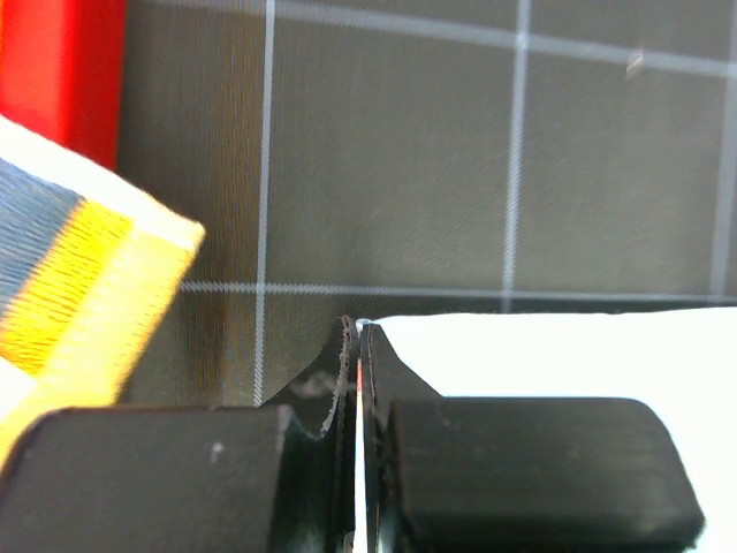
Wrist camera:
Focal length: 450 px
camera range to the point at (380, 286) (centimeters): 18.6
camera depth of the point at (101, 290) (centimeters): 9.3
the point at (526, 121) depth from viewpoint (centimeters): 19.3
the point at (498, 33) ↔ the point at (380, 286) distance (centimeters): 11.7
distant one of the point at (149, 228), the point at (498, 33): point at (498, 33)
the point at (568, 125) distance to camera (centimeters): 19.7
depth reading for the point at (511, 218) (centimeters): 19.4
